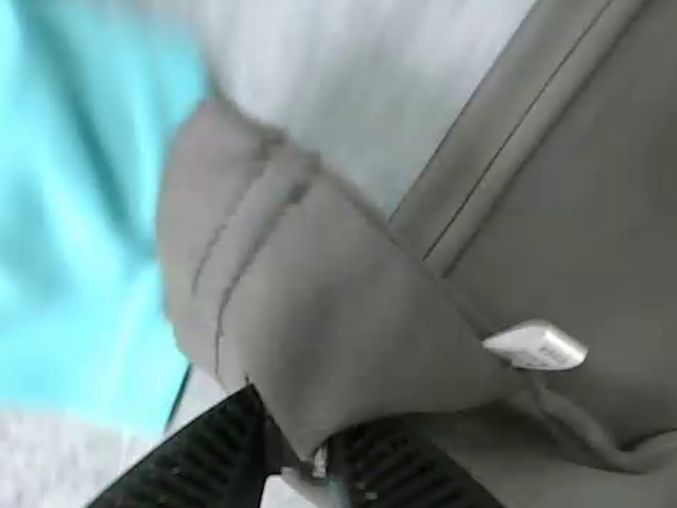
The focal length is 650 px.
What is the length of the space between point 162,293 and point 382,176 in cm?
5.6

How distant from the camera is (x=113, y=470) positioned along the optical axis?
0.170 m

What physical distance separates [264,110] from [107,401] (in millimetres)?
82

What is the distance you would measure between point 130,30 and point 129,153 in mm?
24

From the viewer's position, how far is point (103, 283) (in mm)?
139

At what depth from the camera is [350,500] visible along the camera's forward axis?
9.4cm

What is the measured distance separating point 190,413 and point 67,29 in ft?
0.306

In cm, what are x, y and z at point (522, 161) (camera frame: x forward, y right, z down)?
(14.3, 4.0, -2.0)

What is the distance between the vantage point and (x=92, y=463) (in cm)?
17.0

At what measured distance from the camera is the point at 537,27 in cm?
13.6

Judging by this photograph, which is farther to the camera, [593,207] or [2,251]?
[593,207]

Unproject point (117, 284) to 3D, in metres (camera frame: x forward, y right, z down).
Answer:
(0.140, -0.048, 0.007)

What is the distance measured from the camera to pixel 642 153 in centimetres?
14.5

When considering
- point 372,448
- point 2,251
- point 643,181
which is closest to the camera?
point 372,448

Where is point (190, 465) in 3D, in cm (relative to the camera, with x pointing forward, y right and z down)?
(9.7, -2.2, 3.2)

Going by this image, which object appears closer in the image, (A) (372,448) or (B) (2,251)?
(A) (372,448)

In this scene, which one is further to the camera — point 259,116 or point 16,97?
point 259,116

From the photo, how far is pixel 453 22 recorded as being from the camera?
0.443 feet

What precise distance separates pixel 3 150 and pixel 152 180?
0.088 feet

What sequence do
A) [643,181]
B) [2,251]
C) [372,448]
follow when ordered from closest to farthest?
[372,448], [2,251], [643,181]

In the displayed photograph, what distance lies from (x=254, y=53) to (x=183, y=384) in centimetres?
8.2

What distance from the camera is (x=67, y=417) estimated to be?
166 millimetres

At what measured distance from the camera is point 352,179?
146 millimetres
